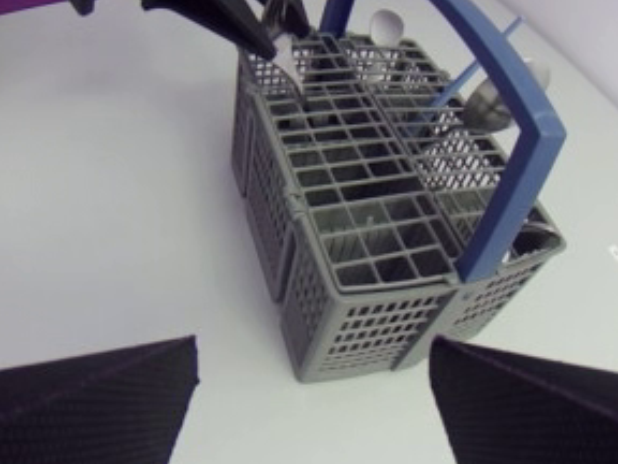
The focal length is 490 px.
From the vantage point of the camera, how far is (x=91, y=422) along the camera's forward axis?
0.198ft

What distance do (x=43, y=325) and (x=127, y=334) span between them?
6.2 centimetres

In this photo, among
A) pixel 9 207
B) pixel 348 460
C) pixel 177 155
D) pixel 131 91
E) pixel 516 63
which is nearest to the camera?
pixel 516 63

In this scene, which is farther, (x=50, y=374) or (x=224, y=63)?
(x=224, y=63)

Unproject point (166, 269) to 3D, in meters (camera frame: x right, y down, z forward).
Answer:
(-0.103, 0.027, 0.342)

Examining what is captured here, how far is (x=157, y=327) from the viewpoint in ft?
1.028

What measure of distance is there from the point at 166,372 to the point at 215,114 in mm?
395

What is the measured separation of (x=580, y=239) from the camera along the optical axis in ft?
1.426

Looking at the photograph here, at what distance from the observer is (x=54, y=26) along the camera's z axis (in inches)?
20.55

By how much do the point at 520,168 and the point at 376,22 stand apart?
0.217 m

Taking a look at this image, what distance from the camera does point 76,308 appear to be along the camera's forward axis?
310 mm

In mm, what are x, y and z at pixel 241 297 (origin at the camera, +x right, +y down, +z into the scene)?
(-48, 46, 339)

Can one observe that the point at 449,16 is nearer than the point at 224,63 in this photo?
Yes

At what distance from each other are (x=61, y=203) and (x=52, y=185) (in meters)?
0.022

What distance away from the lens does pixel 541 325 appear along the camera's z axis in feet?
1.194

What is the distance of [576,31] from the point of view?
2.230 feet

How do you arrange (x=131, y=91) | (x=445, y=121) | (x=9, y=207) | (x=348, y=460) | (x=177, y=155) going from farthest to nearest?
(x=131, y=91), (x=177, y=155), (x=9, y=207), (x=445, y=121), (x=348, y=460)

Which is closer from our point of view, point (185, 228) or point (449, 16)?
point (449, 16)

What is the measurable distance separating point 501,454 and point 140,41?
56.7cm

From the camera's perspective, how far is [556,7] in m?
0.700

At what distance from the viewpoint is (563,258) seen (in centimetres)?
41.4

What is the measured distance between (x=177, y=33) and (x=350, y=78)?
32.2cm

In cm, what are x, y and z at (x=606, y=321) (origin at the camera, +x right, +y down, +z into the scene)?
(26.7, 8.2, 37.7)
